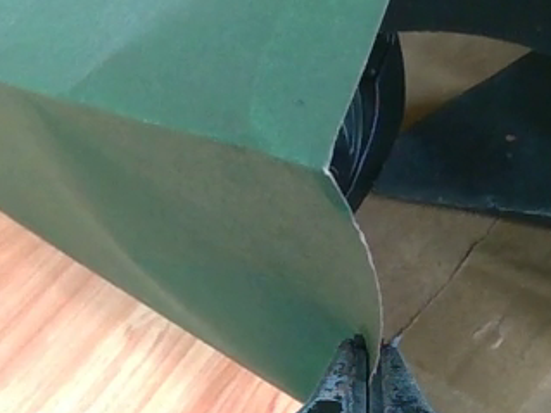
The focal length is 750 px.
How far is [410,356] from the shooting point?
198 millimetres

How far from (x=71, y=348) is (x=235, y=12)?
9.45 inches

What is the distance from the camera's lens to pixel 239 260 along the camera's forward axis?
0.142 metres

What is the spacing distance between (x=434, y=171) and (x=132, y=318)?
180 mm

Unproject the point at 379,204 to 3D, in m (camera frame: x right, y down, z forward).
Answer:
(0.034, 0.000, 0.237)

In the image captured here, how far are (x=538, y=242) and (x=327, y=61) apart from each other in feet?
0.379

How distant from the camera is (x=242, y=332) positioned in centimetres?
17.1

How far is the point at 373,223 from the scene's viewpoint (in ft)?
0.766

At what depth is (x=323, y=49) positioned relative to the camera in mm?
116

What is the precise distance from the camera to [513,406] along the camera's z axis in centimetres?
17.4

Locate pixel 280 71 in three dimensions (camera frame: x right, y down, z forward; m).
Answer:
(0.001, -0.020, 0.117)

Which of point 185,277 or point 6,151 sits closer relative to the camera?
point 185,277

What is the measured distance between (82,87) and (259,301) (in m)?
0.052

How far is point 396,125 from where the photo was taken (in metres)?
0.224

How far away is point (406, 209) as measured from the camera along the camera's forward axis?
23.1cm

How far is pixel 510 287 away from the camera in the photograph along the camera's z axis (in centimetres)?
19.8

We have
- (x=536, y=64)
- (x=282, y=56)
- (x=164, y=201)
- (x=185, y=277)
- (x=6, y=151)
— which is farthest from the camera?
(x=536, y=64)

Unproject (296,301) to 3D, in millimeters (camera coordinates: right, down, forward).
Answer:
(4, 18, 141)

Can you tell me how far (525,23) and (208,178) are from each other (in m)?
0.056

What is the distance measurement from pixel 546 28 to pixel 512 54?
117 mm

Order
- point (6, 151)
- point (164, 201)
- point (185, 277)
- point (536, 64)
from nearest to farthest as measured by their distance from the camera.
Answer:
point (164, 201)
point (185, 277)
point (6, 151)
point (536, 64)

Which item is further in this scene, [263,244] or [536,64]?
[536,64]

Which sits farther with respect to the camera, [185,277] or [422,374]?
[422,374]
